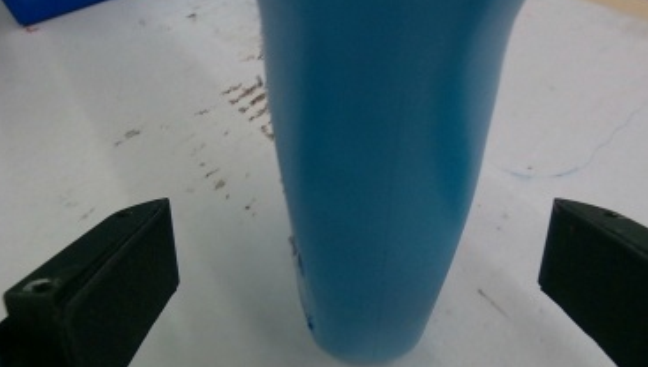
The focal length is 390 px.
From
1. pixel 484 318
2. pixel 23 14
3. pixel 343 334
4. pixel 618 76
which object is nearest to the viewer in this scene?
pixel 343 334

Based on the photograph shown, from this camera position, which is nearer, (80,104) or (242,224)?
(242,224)

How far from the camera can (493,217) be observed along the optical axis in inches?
7.13

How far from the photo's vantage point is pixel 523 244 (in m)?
0.171

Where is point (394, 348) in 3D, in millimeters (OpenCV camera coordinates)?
(24, 56, 129)

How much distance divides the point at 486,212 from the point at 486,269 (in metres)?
0.031

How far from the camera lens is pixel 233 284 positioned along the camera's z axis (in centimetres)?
16.6

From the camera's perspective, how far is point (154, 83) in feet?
0.867

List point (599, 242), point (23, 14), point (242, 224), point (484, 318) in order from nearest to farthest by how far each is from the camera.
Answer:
1. point (599, 242)
2. point (484, 318)
3. point (242, 224)
4. point (23, 14)

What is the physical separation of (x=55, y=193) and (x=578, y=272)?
0.235m

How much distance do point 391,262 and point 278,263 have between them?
91mm

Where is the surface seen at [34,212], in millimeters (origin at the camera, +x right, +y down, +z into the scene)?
(-150, 15, 197)

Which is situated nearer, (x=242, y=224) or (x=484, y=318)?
(x=484, y=318)

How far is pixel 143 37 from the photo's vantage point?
30.4 cm

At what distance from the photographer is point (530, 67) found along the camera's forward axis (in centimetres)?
25.4

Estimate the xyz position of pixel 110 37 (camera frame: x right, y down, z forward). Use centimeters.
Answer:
(-17.2, -11.7, 30.8)

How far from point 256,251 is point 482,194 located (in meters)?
0.113

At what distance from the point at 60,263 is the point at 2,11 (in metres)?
0.413

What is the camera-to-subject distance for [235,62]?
276 millimetres

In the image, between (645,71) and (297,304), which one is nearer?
(297,304)

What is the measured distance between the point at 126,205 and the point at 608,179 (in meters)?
0.246

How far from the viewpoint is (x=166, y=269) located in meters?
0.086

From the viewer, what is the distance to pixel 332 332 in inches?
4.89
